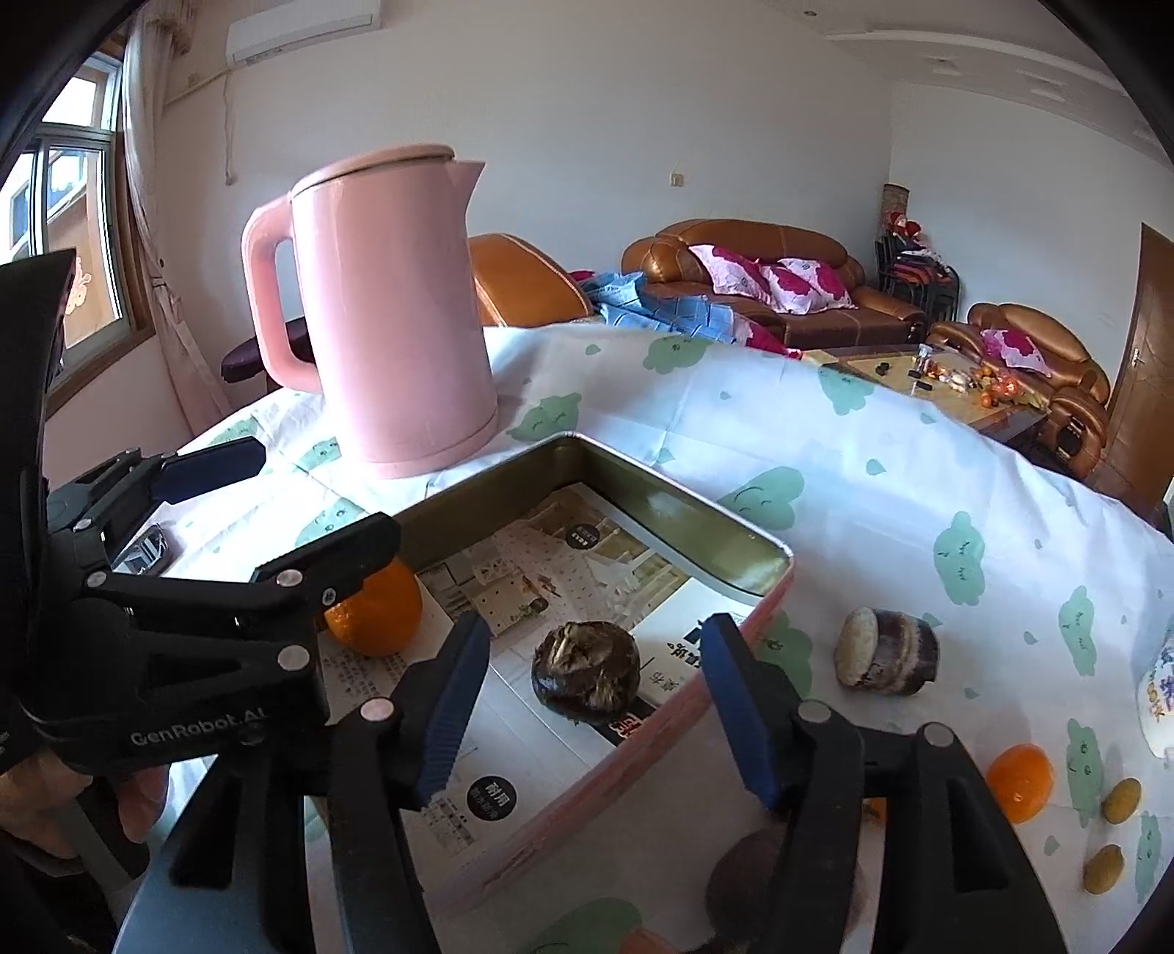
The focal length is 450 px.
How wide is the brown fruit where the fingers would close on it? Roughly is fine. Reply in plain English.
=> Around 0.04 meters across.
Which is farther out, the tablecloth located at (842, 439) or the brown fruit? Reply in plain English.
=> The tablecloth is farther.
